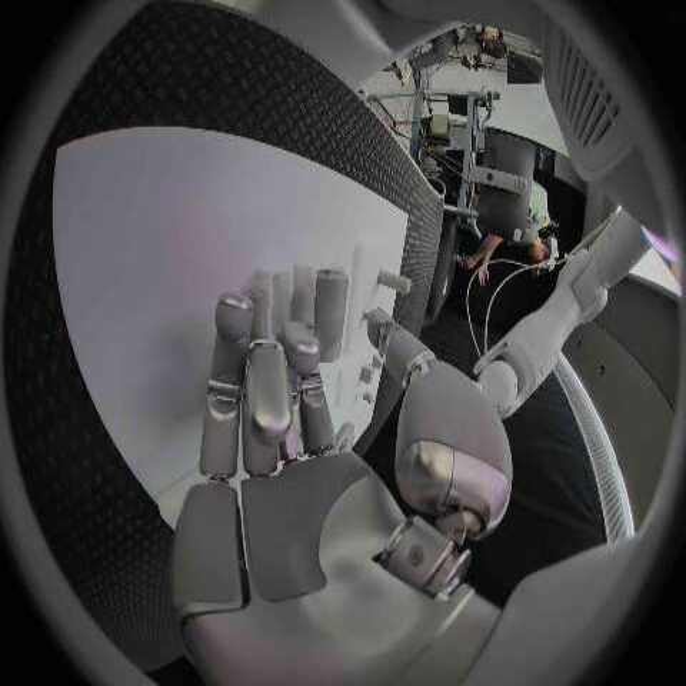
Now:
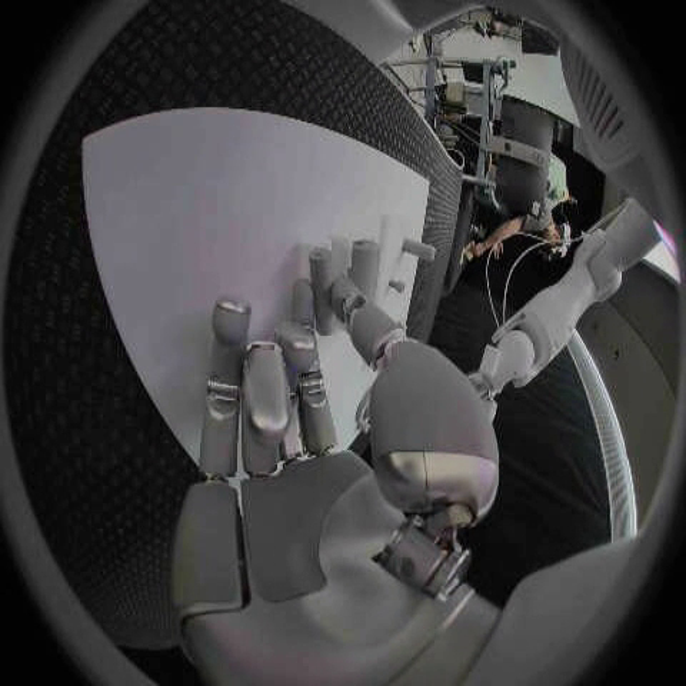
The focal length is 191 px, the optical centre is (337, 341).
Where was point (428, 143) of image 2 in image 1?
[409, 174]
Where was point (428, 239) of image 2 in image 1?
[407, 268]
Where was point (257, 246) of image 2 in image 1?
[215, 276]
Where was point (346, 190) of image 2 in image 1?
[315, 219]
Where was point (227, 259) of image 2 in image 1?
[183, 288]
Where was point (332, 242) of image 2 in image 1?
[295, 270]
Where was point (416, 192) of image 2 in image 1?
[395, 223]
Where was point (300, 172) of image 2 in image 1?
[264, 199]
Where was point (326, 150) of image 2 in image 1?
[294, 177]
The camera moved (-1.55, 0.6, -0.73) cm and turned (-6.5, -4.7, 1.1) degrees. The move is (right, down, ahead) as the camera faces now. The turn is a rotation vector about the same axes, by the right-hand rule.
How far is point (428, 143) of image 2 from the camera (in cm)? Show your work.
Match in image 1: (409, 174)
Lens distortion: too large to triangulate
Depth by eye ≈ 22.9 cm
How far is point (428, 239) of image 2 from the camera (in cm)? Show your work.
Match in image 1: (407, 268)
Lens distortion: too large to triangulate
Depth by eye ≈ 35.0 cm
